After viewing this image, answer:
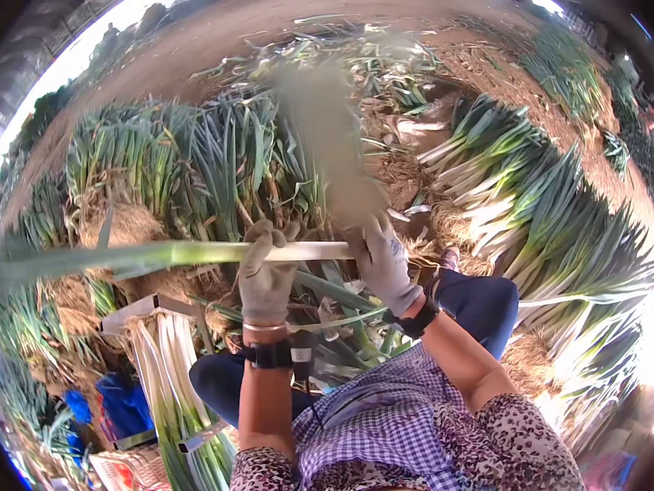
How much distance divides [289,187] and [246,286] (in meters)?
0.705

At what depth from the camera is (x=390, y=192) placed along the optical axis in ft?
3.214

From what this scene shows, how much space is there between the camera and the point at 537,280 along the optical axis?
2.541ft

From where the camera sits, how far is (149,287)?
73.7 cm

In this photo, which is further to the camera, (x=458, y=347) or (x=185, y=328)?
(x=185, y=328)

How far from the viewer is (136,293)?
716 mm

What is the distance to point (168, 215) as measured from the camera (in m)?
0.865

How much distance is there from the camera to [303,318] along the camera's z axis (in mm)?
710

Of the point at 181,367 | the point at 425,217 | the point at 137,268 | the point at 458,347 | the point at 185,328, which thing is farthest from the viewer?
the point at 425,217

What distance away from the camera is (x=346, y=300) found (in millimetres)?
703

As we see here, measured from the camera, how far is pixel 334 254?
0.365 metres

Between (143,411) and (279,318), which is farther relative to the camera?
(143,411)

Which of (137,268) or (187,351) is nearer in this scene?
(137,268)

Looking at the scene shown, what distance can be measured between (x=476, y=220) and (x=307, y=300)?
727 mm

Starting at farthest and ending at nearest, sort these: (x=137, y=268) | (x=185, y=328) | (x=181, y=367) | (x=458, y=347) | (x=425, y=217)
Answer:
(x=425, y=217)
(x=185, y=328)
(x=181, y=367)
(x=137, y=268)
(x=458, y=347)

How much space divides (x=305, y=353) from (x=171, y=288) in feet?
2.326

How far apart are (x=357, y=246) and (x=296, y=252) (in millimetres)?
84

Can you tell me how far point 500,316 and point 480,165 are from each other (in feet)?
2.529

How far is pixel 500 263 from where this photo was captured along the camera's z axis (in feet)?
2.761

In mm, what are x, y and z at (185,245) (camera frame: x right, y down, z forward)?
(-180, 0, 284)

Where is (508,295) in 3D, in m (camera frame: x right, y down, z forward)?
(0.388, 0.105, 0.428)

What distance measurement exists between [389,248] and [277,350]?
0.203 meters

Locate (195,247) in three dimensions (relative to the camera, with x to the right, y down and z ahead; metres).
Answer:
(-0.168, 0.002, 0.291)
